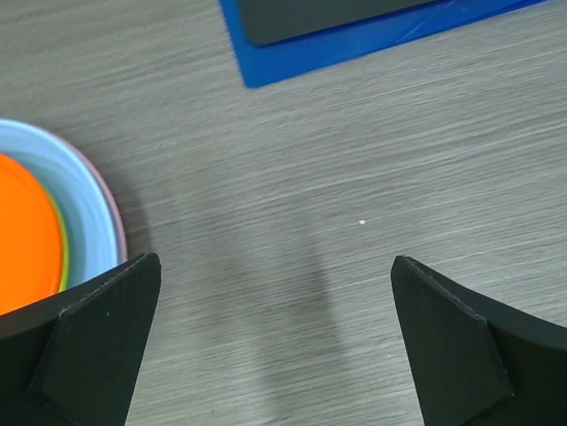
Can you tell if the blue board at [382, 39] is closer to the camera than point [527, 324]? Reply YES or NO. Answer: NO
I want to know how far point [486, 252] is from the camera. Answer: 245 millimeters
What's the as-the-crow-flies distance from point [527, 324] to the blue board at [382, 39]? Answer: 239 millimeters
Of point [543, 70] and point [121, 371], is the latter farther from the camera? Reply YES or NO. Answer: NO
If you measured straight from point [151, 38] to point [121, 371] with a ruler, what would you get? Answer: 248 millimeters
